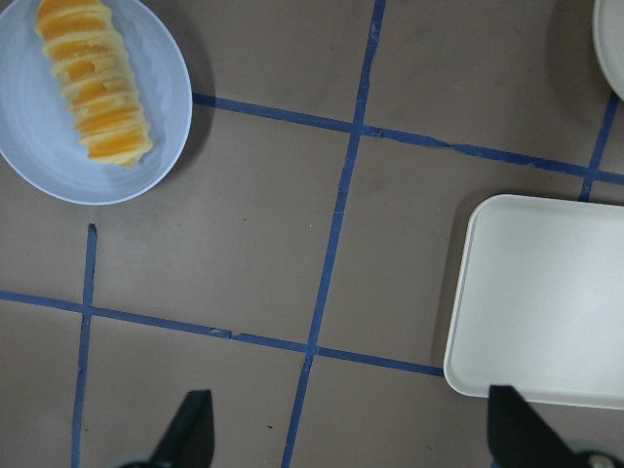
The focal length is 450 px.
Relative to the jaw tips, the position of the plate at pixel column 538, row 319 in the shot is higher.
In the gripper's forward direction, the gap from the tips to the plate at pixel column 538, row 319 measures 0.318 metres.
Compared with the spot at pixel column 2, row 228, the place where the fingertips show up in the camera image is lower.
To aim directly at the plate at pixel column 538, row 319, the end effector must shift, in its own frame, down.
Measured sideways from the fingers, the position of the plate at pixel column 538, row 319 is 0.227 metres right.
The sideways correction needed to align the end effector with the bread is 0.209 metres left.
